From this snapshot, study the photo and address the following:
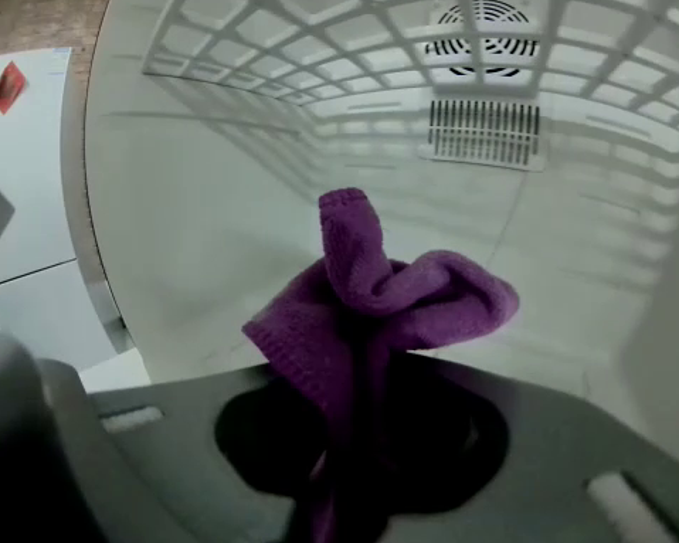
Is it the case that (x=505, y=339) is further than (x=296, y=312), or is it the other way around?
(x=505, y=339)

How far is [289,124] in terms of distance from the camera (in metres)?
0.18

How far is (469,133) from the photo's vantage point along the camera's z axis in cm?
12.5

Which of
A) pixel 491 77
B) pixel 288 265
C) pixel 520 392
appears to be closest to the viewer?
pixel 520 392

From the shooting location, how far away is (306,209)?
0.23 m

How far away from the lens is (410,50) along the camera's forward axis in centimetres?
7.3

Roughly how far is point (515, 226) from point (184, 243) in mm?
254

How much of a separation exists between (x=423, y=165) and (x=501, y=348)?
0.18m

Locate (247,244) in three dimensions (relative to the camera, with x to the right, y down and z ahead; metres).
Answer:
(-0.086, -0.024, 0.191)

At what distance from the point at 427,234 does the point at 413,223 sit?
0.054 ft

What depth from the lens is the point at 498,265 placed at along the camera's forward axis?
5.66 inches

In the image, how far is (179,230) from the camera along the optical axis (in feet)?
0.46

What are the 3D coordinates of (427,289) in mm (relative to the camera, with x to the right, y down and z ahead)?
(31, 7, 72)

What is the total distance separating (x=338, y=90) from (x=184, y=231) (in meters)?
0.17

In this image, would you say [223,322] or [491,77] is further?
[223,322]

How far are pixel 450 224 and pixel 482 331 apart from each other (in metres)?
0.12

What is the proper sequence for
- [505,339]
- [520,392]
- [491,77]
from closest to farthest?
[520,392] → [491,77] → [505,339]

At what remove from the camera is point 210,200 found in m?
0.15

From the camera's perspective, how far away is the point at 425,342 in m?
0.07

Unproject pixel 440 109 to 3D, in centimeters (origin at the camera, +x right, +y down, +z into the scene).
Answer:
(7.9, -12.9, 13.0)

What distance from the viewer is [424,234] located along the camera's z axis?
0.576 feet

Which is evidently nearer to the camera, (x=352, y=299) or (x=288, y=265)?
(x=352, y=299)

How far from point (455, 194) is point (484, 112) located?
70mm
